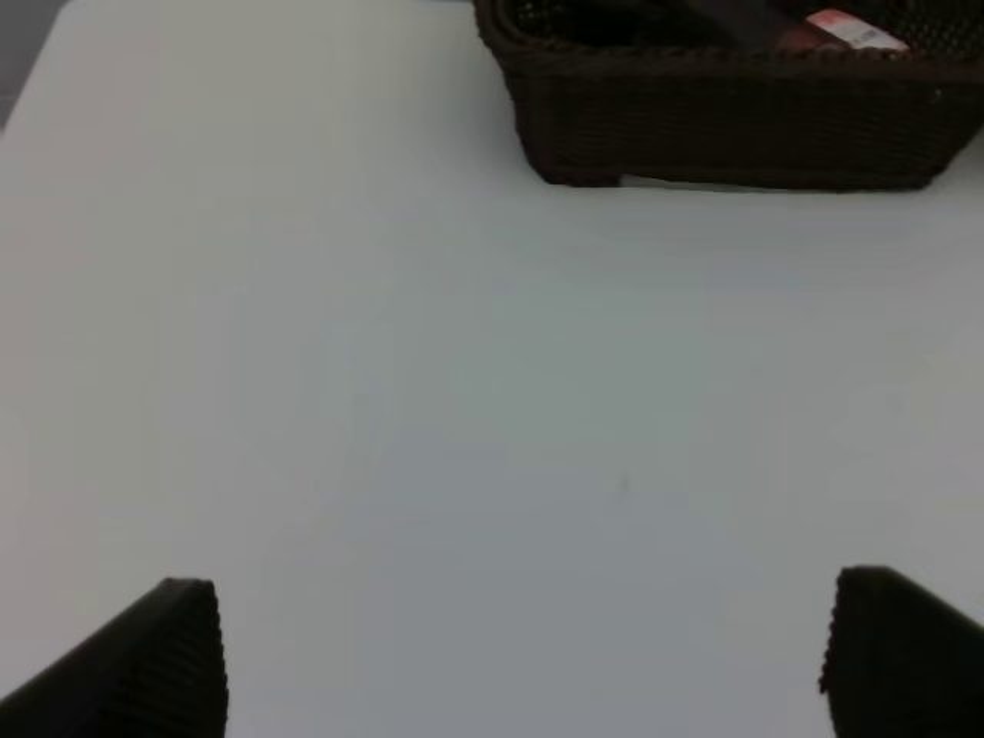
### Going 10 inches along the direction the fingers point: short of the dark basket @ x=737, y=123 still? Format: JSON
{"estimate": true}

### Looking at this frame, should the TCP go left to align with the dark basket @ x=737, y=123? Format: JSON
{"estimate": false}

